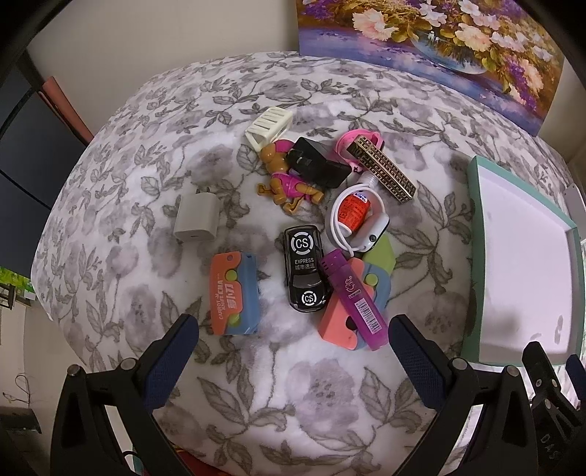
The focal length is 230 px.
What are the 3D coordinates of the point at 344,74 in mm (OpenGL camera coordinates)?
(93, 314, -301)

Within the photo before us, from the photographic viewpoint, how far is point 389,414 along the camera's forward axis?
5.66 inches

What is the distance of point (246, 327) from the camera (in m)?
0.168

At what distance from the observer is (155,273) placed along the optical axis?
0.211m

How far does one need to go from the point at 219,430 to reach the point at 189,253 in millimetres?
180

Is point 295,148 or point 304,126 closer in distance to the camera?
point 295,148

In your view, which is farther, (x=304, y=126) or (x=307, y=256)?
(x=304, y=126)

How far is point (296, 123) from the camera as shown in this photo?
26.1 cm

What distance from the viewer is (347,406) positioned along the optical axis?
0.152m

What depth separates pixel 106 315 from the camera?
0.658ft

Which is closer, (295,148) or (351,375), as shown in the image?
(351,375)

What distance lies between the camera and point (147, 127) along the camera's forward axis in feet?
1.041

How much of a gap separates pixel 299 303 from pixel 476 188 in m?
0.226

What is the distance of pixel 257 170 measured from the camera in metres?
0.239

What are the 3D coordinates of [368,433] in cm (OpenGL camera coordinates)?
(6.6, -15.8, -14.0)

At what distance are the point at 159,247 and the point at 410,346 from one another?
0.249 meters

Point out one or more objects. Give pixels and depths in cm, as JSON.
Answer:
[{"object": "black toy car", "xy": [304, 267], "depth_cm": 17.0}, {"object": "floral cloth", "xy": [293, 403], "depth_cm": 15.8}, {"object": "purple tube", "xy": [353, 297], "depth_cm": 15.4}, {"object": "orange-and-blue toy knife", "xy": [233, 293], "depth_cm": 17.5}, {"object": "white charger", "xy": [196, 219], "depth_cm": 19.7}, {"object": "patterned bar", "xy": [383, 170], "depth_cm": 19.0}]

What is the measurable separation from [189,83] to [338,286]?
519 millimetres
